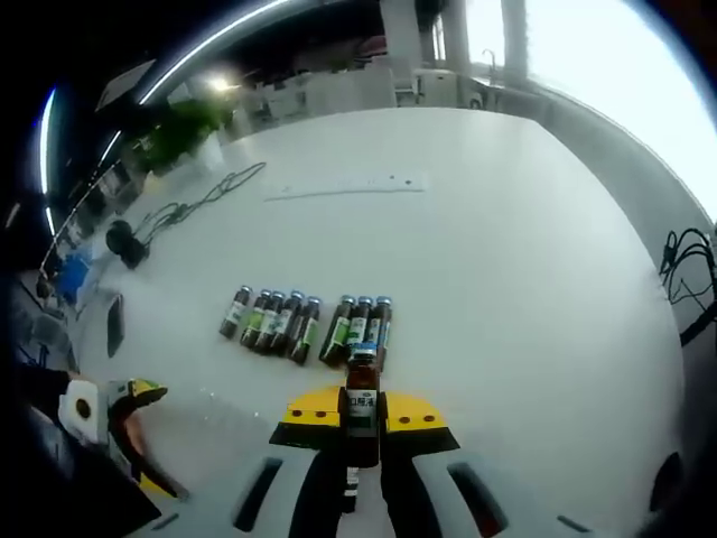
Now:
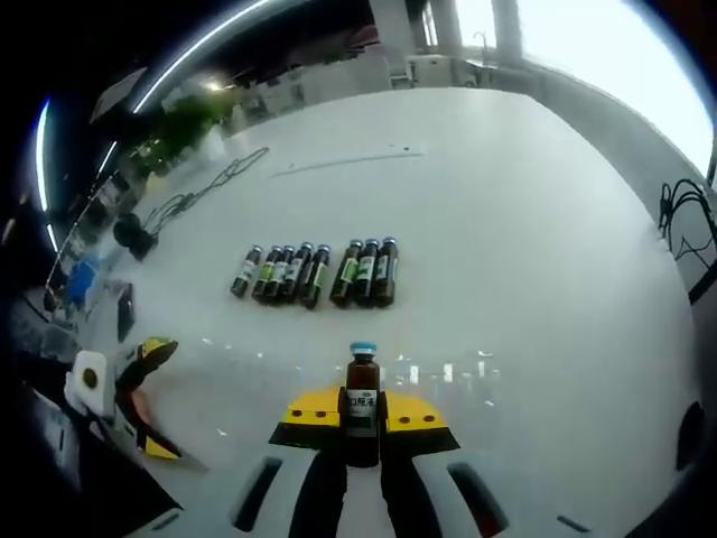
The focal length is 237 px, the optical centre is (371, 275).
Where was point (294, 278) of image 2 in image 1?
[283, 331]
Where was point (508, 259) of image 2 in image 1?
[504, 324]
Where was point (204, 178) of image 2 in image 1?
[200, 188]
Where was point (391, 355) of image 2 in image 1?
hidden
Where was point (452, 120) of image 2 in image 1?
[457, 148]
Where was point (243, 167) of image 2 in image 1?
[239, 182]
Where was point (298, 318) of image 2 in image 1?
[288, 374]
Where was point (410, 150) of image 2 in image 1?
[412, 185]
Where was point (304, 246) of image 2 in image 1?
[293, 294]
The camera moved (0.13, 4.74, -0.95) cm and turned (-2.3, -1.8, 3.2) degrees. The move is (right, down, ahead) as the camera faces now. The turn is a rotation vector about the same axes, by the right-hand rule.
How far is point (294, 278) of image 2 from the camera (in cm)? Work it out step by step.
Match in image 1: (283, 331)
Lens distortion: too large to triangulate
Estimated depth ≈ 22.7 cm
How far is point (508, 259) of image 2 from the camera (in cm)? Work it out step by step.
Match in image 1: (504, 324)
Lens distortion: too large to triangulate
Estimated depth ≈ 20.7 cm
